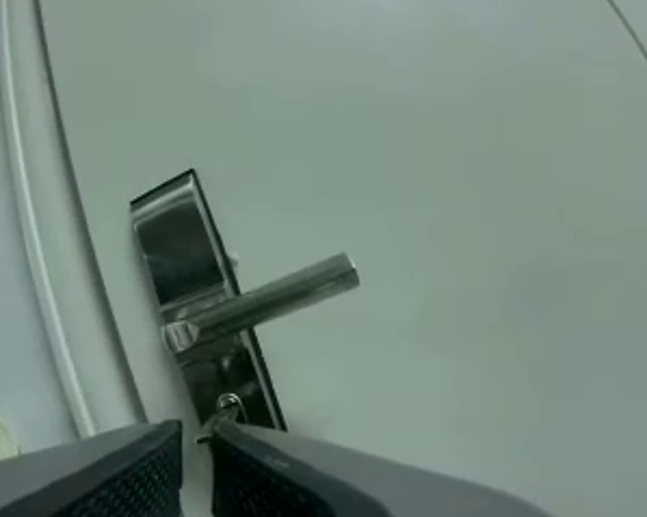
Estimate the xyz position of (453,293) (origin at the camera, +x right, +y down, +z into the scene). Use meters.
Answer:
(0.093, 0.024, 0.243)

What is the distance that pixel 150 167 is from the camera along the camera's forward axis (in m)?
0.26

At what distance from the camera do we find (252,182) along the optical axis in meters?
0.25

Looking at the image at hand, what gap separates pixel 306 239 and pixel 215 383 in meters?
0.13

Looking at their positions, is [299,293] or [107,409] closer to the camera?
[299,293]

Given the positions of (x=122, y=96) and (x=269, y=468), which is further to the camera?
(x=122, y=96)

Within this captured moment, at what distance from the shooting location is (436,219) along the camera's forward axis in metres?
0.24

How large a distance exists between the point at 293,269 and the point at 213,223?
7.4 cm

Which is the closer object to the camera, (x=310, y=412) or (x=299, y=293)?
(x=299, y=293)

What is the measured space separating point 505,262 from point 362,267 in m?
0.10

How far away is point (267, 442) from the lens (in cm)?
8.9

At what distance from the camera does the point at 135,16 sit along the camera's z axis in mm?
263

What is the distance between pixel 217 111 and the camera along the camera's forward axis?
255 mm

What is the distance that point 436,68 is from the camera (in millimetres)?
247

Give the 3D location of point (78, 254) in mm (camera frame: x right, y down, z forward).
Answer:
(-246, -5, 272)

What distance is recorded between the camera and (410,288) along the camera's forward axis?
244 mm

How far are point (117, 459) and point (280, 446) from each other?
0.146 ft

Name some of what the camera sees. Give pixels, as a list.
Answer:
- key [219,412]
